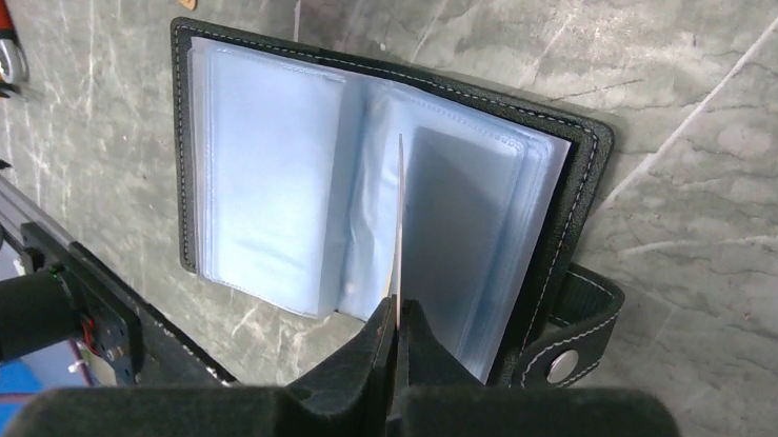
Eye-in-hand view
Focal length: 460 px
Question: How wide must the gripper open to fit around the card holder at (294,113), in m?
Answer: roughly 0.098m

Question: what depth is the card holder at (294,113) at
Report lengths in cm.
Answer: Roughly 15.3cm from the viewpoint.

